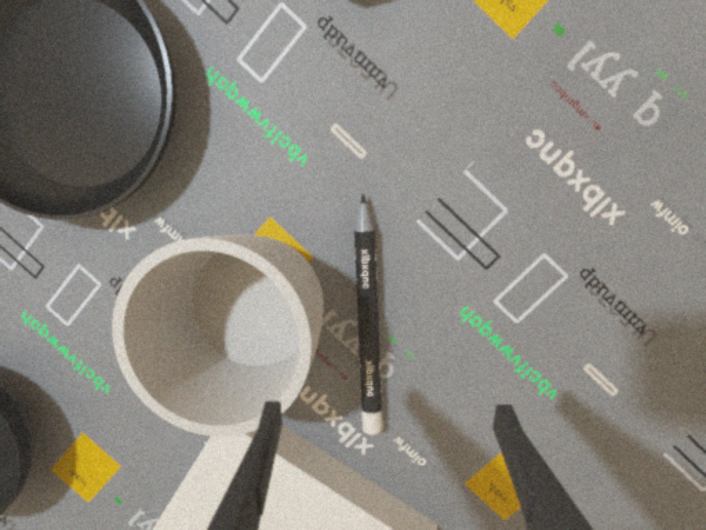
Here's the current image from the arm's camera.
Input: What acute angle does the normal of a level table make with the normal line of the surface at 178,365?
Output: 85°
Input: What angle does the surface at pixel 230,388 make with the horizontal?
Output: 84°
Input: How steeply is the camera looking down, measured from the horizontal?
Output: 78°
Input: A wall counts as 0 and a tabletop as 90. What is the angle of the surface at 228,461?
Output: 90°
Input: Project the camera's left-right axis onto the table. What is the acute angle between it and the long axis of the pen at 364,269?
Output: 87°
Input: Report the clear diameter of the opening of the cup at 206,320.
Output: 7.4 cm
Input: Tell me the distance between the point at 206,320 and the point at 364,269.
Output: 8.9 cm
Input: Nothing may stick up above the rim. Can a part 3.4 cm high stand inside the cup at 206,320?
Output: yes
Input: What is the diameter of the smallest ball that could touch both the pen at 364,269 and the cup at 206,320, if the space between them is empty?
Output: 1.7 cm
